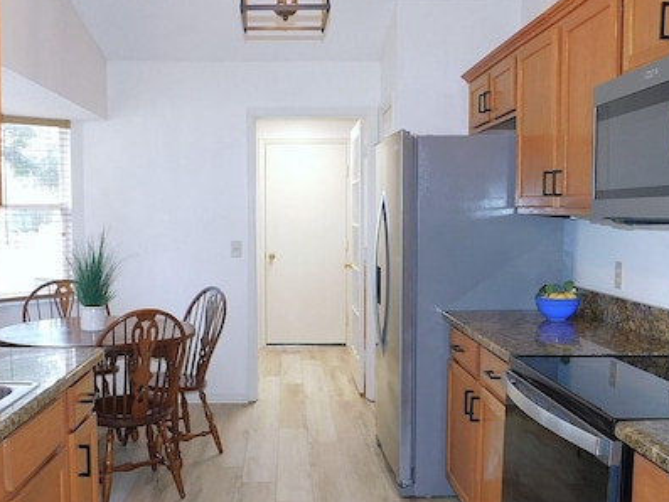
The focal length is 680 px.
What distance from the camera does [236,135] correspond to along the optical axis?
472 centimetres

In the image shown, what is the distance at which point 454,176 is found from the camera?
10.2 feet

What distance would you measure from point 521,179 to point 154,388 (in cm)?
196

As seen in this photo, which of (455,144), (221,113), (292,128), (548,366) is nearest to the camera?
(548,366)

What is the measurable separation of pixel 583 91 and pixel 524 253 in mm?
913

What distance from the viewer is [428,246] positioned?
3.11m

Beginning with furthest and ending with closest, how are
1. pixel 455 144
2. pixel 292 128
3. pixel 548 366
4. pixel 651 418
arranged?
pixel 292 128 → pixel 455 144 → pixel 548 366 → pixel 651 418

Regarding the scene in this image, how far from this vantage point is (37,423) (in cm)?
164

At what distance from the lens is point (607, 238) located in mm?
2943

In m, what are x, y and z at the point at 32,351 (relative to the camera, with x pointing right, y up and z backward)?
(-1.01, -0.34, -2.19)

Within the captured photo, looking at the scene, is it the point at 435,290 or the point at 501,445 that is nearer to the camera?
the point at 501,445

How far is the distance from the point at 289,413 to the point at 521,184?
235 centimetres

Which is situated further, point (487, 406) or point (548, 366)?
point (487, 406)

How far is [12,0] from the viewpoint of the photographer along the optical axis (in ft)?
9.91

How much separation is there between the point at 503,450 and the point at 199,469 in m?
1.80

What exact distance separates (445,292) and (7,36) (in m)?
2.28

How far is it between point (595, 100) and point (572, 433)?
109cm

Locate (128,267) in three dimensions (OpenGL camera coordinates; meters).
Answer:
(-1.46, -0.11, -4.70)

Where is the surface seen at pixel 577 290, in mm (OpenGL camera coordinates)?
(1089, -182, -3144)

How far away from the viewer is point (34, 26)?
3289mm

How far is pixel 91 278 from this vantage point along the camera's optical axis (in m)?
3.74

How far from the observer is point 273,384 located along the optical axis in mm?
5348

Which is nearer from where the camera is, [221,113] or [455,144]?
[455,144]
